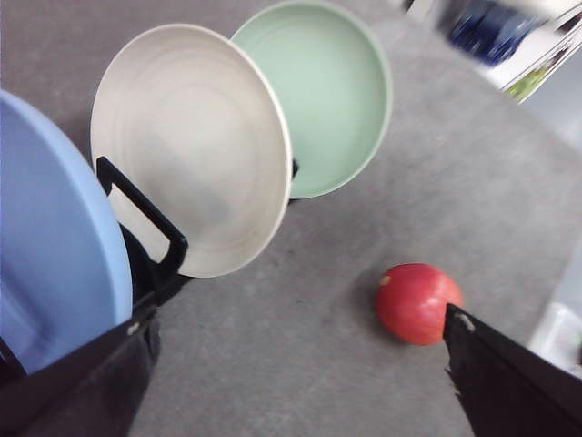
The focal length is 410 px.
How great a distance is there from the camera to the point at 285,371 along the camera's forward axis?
1.313 ft

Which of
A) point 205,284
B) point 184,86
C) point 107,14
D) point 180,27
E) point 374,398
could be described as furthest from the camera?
point 107,14

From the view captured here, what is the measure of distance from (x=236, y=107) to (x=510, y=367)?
303mm

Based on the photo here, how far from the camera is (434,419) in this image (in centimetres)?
42.2

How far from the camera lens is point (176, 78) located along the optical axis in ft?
1.189

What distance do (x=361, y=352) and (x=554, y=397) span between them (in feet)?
1.274

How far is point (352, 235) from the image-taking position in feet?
1.753

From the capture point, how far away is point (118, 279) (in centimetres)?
25.3

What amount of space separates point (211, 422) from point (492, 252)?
430mm

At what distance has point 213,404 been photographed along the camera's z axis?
35.6 centimetres

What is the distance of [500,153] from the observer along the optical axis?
679 millimetres

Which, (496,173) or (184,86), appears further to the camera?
(496,173)

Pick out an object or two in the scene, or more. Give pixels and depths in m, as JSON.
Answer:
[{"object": "red ball", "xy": [417, 302], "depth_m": 0.399}]

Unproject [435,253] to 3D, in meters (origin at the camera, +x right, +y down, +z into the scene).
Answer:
(0.177, 0.048, 0.554)

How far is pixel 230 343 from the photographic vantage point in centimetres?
40.5

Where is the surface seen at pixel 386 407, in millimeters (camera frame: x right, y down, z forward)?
(84, 188, 412)

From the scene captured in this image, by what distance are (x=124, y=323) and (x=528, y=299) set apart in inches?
22.25

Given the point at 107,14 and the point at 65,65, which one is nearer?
the point at 65,65
